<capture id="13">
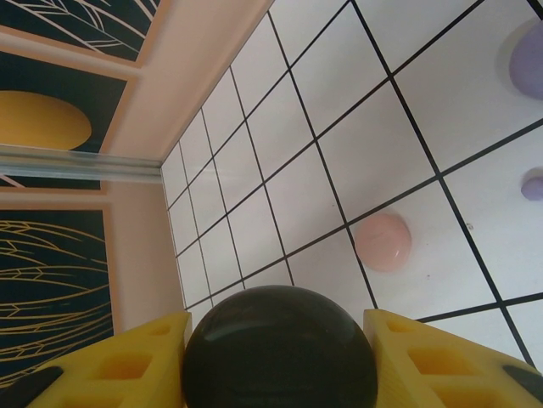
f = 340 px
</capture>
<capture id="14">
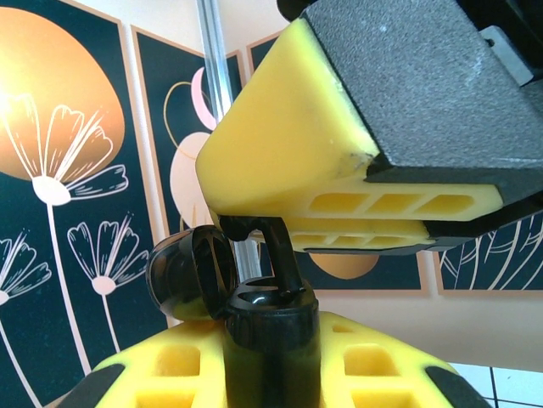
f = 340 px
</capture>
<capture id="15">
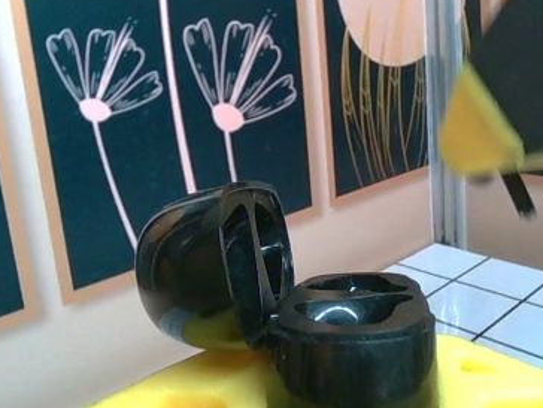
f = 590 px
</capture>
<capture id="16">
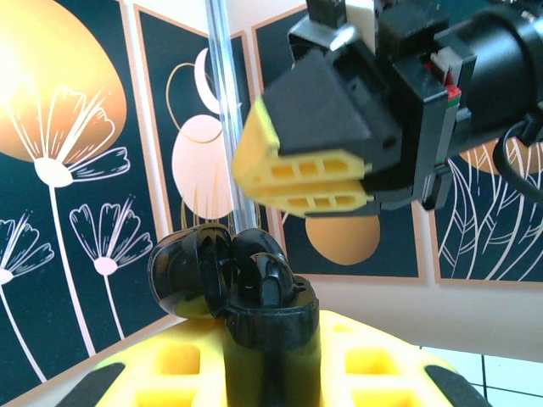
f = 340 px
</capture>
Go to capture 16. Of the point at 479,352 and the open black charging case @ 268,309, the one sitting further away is the point at 479,352.
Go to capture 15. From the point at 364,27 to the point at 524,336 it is 44 cm.
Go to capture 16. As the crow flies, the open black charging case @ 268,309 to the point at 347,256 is 73 cm.
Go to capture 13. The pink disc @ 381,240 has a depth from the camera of 28 cm.
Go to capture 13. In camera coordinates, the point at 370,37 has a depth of 31 cm.
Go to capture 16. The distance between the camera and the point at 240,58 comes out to 84 cm.
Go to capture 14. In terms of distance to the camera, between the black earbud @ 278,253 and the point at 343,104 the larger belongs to the black earbud @ 278,253.
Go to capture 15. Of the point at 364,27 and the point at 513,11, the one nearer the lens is the point at 513,11.
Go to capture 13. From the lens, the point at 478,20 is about 24 cm away.
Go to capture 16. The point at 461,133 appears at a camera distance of 14 cm.
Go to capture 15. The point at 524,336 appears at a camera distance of 62 cm.
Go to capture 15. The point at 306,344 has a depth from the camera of 7 cm.
